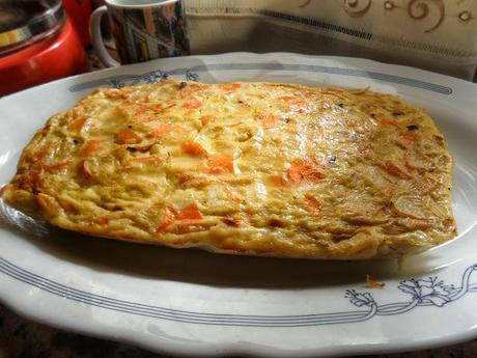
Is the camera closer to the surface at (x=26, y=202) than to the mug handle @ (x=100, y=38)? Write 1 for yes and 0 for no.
1
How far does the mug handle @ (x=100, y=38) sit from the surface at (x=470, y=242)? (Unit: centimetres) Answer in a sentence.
A string stretched from the surface at (x=470, y=242) to the mug handle @ (x=100, y=38) would measure 37.4 centimetres.
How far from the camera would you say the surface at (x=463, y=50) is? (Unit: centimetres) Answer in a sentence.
The surface at (x=463, y=50) is at a depth of 55.6 centimetres.
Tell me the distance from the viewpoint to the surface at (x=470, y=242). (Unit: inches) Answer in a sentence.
The surface at (x=470, y=242) appears at a camera distance of 17.0 inches.
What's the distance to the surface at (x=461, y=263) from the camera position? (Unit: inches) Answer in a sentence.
The surface at (x=461, y=263) sits 16.2 inches from the camera.
